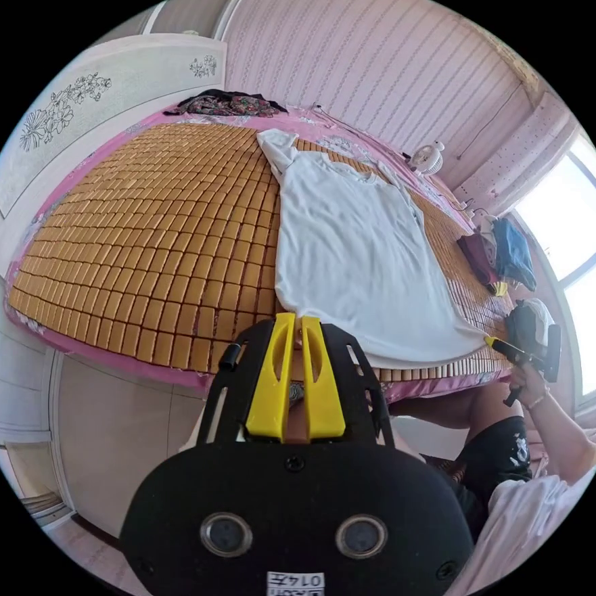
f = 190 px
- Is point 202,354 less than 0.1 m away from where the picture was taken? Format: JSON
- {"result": false}
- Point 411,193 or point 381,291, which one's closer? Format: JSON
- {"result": "point 381,291"}
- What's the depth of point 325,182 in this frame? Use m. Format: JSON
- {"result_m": 0.635}
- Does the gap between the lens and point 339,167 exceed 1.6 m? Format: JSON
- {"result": false}
